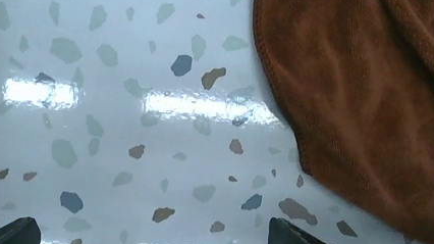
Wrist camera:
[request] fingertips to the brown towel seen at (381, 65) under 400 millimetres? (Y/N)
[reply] Y.
